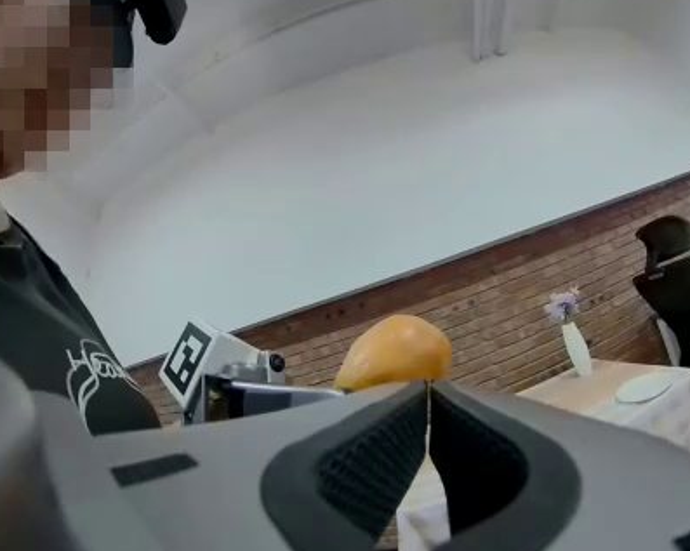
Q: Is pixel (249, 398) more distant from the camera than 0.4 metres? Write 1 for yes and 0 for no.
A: 0
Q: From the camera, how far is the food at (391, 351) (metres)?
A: 0.17
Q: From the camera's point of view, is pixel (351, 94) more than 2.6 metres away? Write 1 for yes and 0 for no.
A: 0
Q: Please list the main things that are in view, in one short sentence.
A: The view includes gripper jaws, a yellow-orange rounded object, a device with a black-and-white square marker, a person in a dark top, a white vase with a flower, and a white plate.
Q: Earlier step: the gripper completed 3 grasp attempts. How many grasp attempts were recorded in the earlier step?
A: 3 grasp attempts
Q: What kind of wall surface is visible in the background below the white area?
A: A brick wall
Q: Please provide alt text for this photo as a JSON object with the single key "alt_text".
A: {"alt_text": "View from a gripper's camera showing a yellow-orange rounded object beyond the jaws, with a person in a dark top to the left and a table with a vase to the right."}
